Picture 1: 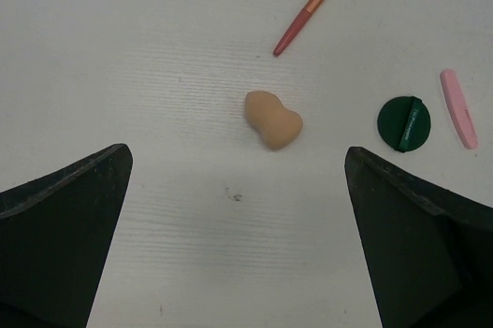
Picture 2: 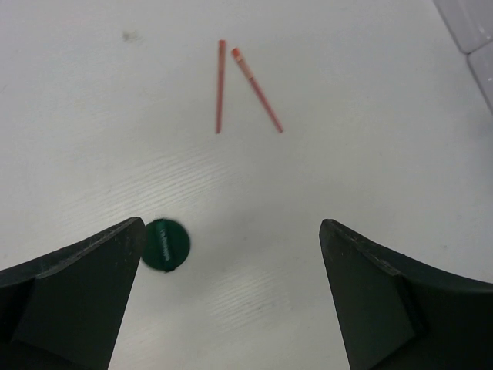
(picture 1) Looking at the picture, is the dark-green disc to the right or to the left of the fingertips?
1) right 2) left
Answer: 1
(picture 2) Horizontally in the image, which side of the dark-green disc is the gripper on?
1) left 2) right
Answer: 2
